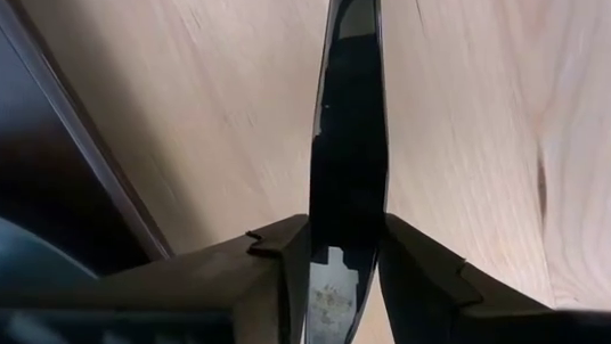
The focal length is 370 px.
- What's the 3D distance the knife near (x=345, y=133) to the surface at (x=263, y=204)? Answer in millimetres.
= 73
- Pick the nearer of the knife near (x=345, y=133) and the surface at (x=238, y=116).
= knife near (x=345, y=133)
- Along the viewing direction, how far away is the surface at (x=244, y=260)? Answer in millimetres.
= 73
